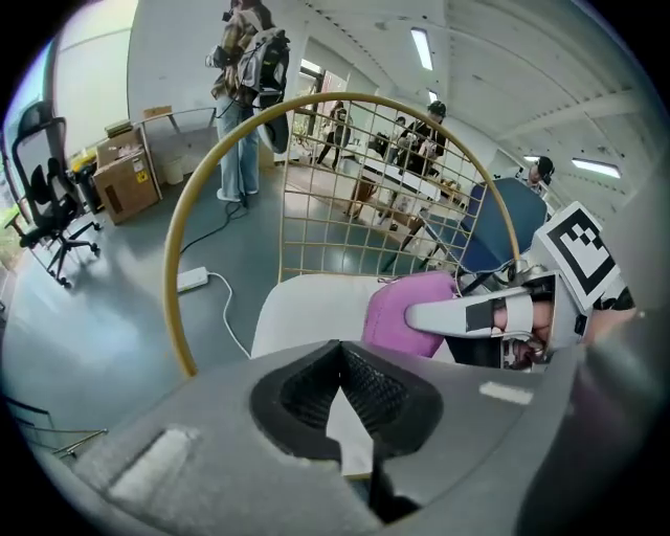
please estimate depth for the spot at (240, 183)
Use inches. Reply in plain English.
About 40.2 inches.
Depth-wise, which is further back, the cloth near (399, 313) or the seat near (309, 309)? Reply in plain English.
The seat is the more distant one.
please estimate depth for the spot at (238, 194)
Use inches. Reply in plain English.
Close to 41.4 inches.
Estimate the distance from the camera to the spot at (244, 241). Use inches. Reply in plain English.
33.0 inches, roughly.
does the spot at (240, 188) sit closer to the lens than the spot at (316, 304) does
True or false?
False
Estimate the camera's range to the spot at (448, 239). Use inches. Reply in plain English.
The spot at (448, 239) sits about 22.6 inches away.
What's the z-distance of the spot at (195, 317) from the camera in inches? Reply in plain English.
19.9 inches, roughly.
